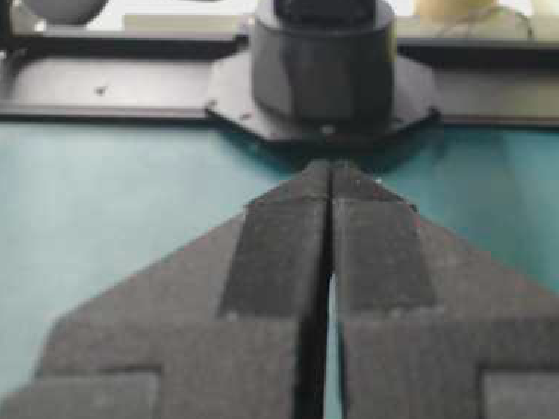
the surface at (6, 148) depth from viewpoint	58.6 centimetres
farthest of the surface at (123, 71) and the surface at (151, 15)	The surface at (151, 15)
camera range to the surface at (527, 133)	59.8 centimetres
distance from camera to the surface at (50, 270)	47.5 centimetres
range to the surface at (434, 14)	90.9 centimetres
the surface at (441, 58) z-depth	69.3 centimetres
